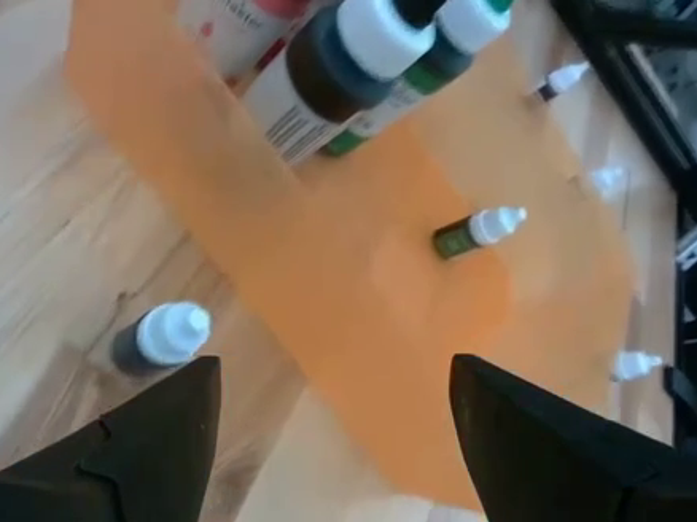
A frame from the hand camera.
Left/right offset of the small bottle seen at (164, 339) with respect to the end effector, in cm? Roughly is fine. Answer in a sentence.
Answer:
The side offset from the fingertips to the small bottle seen at (164, 339) works out to 5 cm left.
